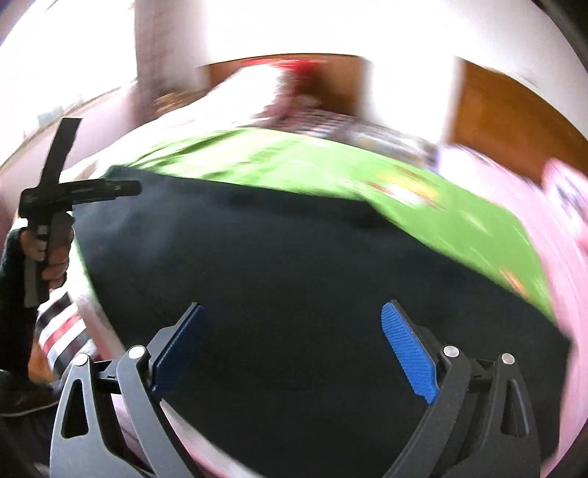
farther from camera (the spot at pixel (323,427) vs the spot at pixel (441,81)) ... spot at pixel (441,81)
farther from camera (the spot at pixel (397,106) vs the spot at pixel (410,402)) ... spot at pixel (397,106)
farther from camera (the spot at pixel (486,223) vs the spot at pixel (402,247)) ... spot at pixel (486,223)
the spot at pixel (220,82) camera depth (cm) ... 161.9
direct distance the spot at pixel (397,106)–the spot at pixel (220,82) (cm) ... 153.2
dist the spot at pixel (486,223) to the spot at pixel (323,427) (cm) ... 41.0
